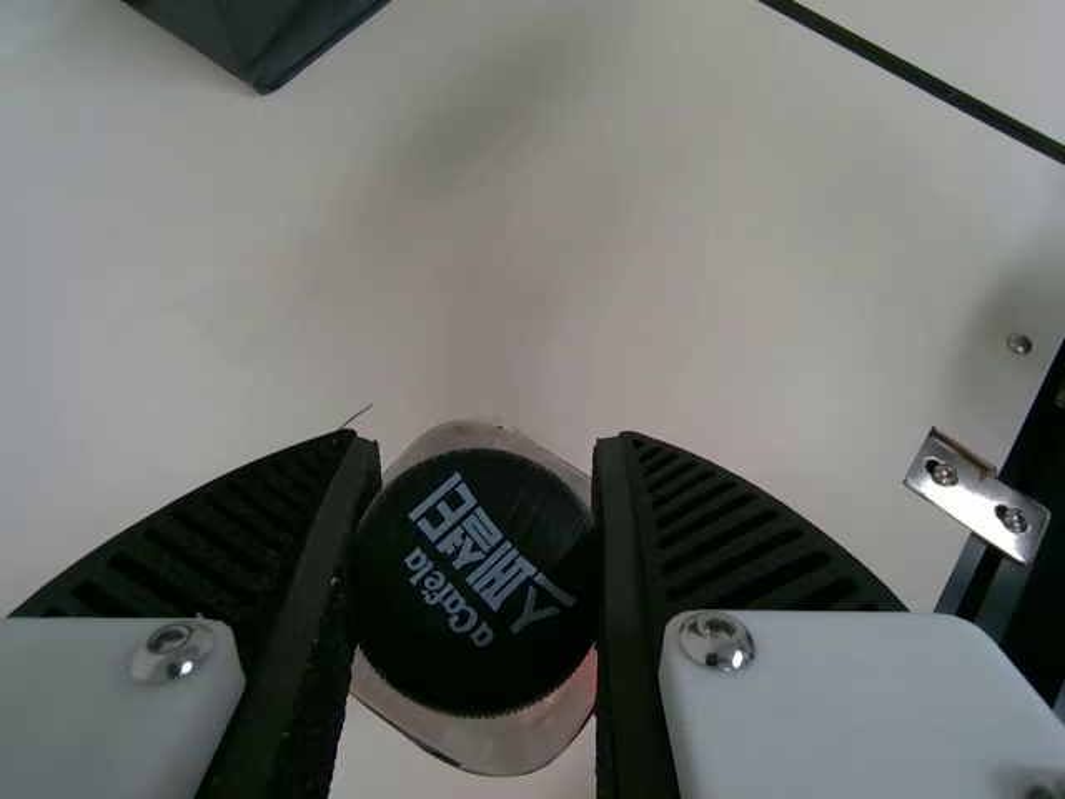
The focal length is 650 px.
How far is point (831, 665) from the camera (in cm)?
6.5
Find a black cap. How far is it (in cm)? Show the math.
Position in the image: (475, 565)
Edges: (475, 450), (475, 714)
Size in the image = 714 - 450 = 264 px
Real size ~ 3.9 cm
Distance = focal length * real size / size in the image = 650 * 3.9 / 264 = 9.6 cm
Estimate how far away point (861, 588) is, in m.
0.081
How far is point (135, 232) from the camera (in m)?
0.352
